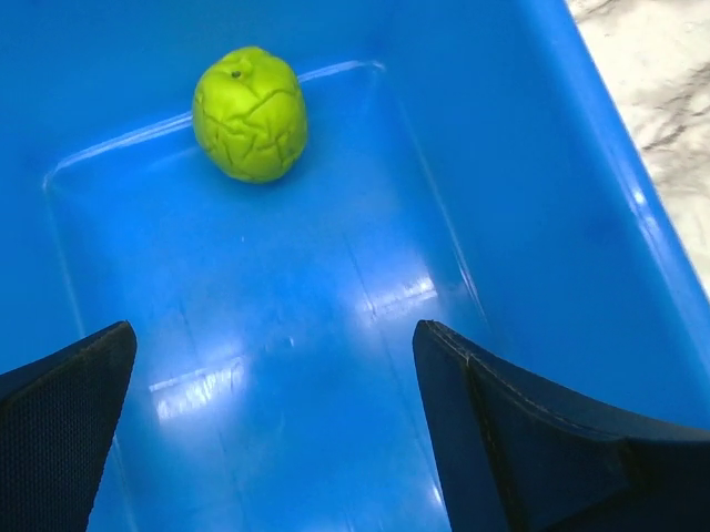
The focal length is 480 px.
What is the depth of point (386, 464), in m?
0.281
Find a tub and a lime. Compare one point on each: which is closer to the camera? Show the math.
Tub: at (643, 222), depth ≈ 17.3 cm
Lime: at (250, 113), depth ≈ 24.7 cm
Compare the depths: 17.3 < 24.7
Closer to the camera: tub
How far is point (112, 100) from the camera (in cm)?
28.8
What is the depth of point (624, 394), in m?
0.203
